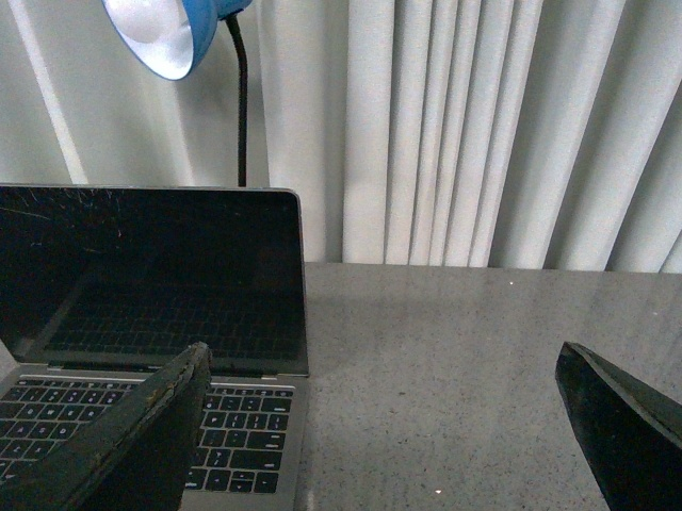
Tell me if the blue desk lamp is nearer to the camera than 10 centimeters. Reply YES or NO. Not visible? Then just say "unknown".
NO
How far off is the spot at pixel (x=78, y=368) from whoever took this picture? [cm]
43.6 centimeters
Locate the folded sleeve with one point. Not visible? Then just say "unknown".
unknown
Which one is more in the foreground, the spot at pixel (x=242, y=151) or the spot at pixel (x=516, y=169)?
The spot at pixel (x=242, y=151)
